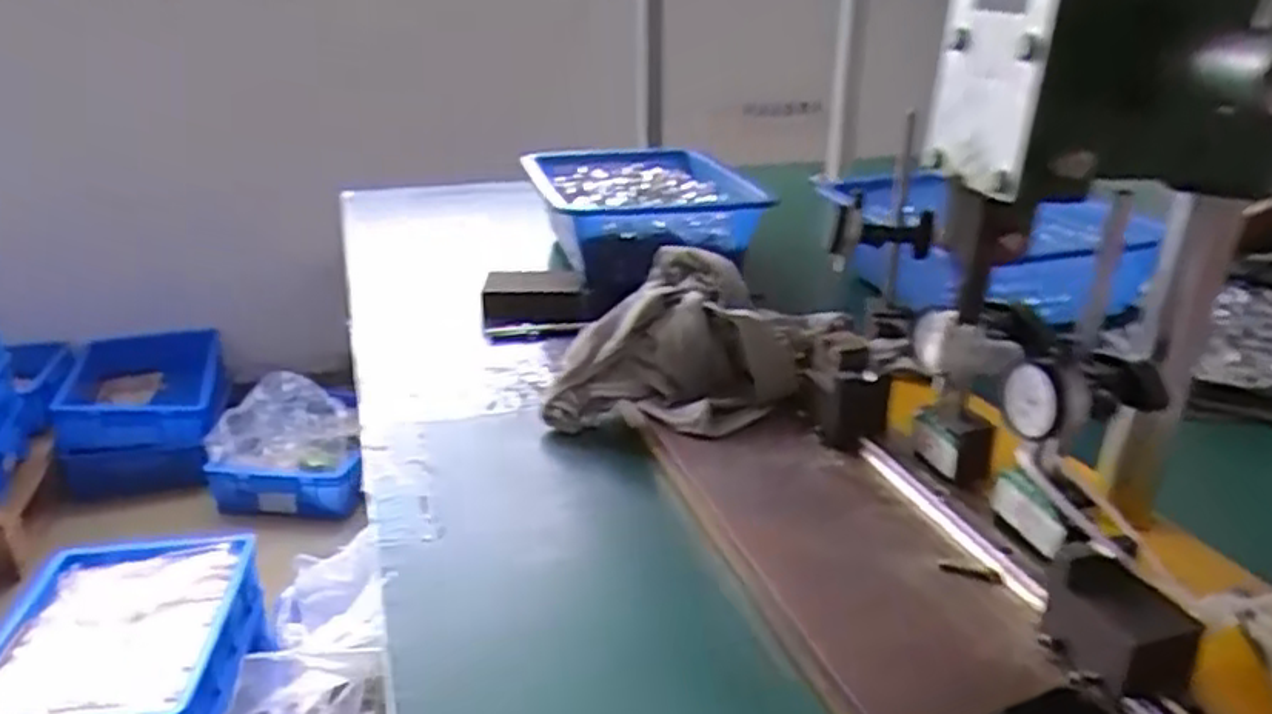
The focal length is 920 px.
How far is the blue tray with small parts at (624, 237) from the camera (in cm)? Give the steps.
Edge pixels: (542, 200), (776, 200)
Real size ≈ 25.8 cm
Size in the image = 776 - 542 = 234 px
Depth = focal length · real size / size in the image = 920 · 25.8 / 234 = 101.4 cm
